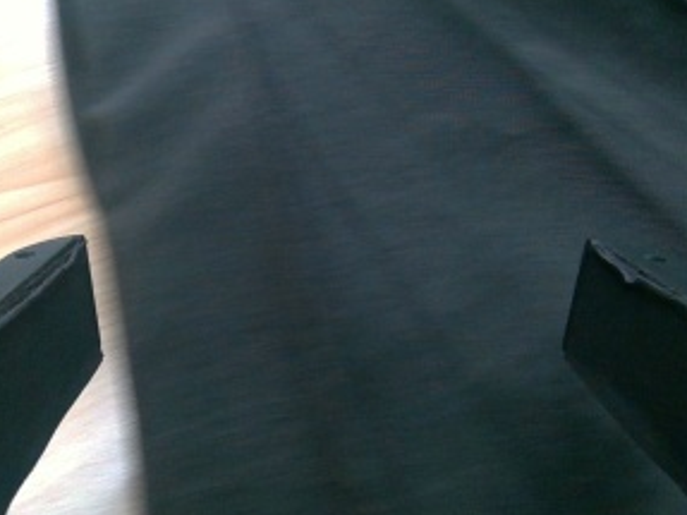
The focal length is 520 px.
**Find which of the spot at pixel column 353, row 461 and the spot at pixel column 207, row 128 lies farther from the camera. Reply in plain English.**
Comparing the spot at pixel column 207, row 128 and the spot at pixel column 353, row 461, the more distant object is the spot at pixel column 207, row 128.

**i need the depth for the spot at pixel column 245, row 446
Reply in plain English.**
The spot at pixel column 245, row 446 lies at roughly 13.1 cm from the camera.

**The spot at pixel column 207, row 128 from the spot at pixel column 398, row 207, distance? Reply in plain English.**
The spot at pixel column 398, row 207 lies at a distance from the spot at pixel column 207, row 128 of about 7.1 cm.

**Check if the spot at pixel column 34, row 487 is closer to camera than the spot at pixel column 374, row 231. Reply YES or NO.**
YES

